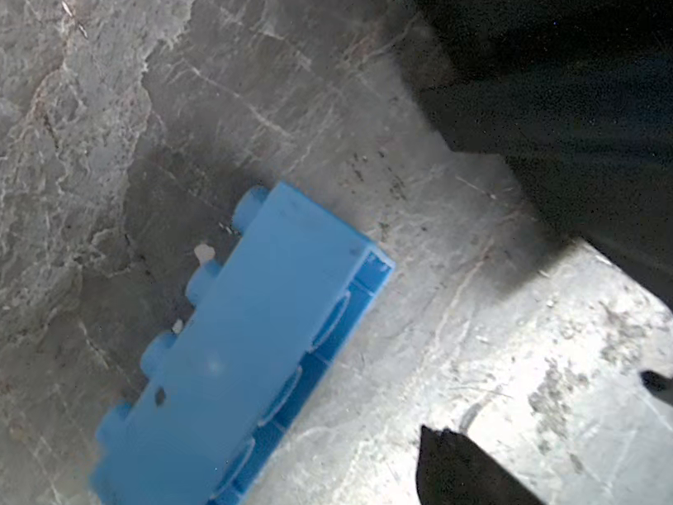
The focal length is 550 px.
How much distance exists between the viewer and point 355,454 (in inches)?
5.67

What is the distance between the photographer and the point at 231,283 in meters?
0.101

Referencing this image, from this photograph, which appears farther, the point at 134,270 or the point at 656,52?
the point at 134,270

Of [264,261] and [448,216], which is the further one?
[448,216]

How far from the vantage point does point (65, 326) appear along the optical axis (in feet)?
0.397

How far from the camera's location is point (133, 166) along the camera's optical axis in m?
0.118

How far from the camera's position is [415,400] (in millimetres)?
145

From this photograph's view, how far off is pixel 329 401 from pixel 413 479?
0.085 ft

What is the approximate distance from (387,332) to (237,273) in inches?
1.97

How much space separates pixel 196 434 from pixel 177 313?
3.4cm

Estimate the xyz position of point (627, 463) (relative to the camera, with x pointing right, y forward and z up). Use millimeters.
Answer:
(61, 161, -42)

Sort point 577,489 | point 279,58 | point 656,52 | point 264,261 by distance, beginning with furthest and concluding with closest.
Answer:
point 577,489, point 279,58, point 264,261, point 656,52

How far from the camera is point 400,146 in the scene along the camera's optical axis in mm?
133

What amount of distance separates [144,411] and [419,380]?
67mm

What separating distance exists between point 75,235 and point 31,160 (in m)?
0.019

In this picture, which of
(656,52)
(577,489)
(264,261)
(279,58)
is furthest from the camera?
(577,489)

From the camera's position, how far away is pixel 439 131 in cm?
13.5

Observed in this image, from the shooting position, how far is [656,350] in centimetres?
15.8

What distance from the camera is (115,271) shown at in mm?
122

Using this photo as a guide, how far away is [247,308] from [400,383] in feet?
0.180

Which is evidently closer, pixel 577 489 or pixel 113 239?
pixel 113 239

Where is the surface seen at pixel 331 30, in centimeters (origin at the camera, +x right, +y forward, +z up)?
(-0.1, 12.4, 4.6)

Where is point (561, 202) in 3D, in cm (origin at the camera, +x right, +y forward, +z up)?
(4.2, 12.8, 1.1)
